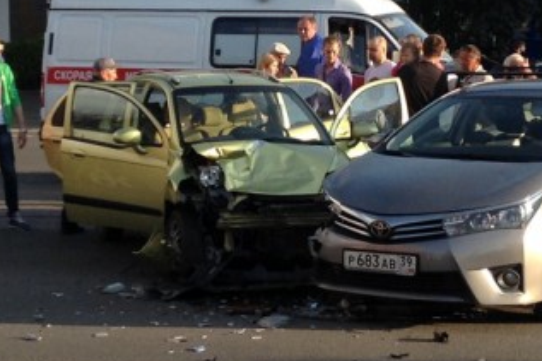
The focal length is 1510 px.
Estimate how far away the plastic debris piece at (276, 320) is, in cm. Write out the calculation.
Opposite edges: (258, 320), (291, 320)
Actual size: about 20.6 cm
Apparent size = 291 - 258 = 33 px
Depth = focal length * actual size / apparent size = 1510 * 20.6 / 33 = 942.6 cm
